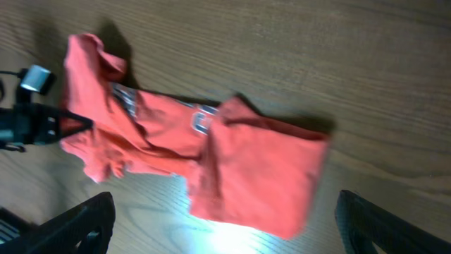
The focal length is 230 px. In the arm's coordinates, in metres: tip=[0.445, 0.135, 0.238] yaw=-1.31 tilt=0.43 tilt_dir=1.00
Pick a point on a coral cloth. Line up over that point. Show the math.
Coral cloth: at (246, 157)
Going straight down, the gripper lands at: (273, 132)
Gap right in the image ≈ -0.037 m
Gap up in the image ≈ -0.039 m
Image right, in the arm's axes = (cos(yaw), sin(yaw)) = (cos(-1.31), sin(-1.31)) = (0.258, -0.966)
Image up, in the arm's axes = (-sin(yaw), cos(yaw)) = (0.966, 0.258)
Move = gap right * image right + gap up * image up = -0.037 * (0.258, -0.966) + (-0.039) * (0.966, 0.258) = (-0.047, 0.026) m
New position = tip + move = (0.445, 0.135) + (-0.047, 0.026) = (0.398, 0.161) m
Length of the move = sqrt((-0.047)^2 + 0.026^2) = 0.054 m
Lined up before moving (within 0.02 m)? 0.054 >= 0.02, so no
